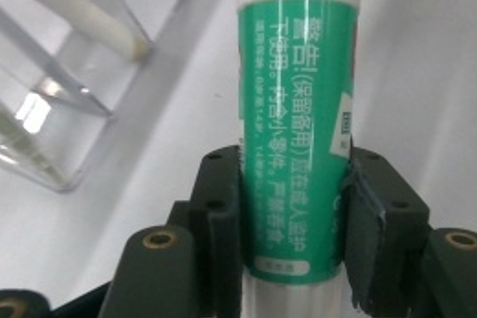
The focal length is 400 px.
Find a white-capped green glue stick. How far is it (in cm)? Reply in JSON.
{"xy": [296, 30], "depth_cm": 7.5}
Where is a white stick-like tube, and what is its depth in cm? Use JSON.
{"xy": [120, 37], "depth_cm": 17.6}
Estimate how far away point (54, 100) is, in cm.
20.2
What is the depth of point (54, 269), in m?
0.172
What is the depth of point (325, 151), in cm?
8.4
